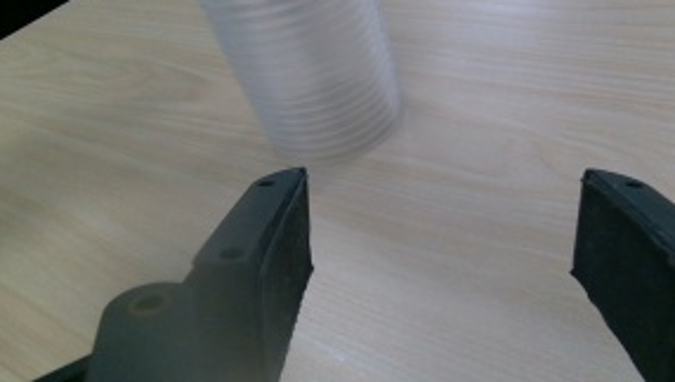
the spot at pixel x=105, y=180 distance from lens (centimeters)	27.9
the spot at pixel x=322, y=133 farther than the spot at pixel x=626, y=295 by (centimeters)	14.3
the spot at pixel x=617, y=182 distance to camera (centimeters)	8.8
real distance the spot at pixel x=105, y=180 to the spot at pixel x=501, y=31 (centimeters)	22.5
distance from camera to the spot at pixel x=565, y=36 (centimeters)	25.2
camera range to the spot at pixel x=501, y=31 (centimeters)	27.2
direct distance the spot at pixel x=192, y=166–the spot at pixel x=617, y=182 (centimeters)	21.6
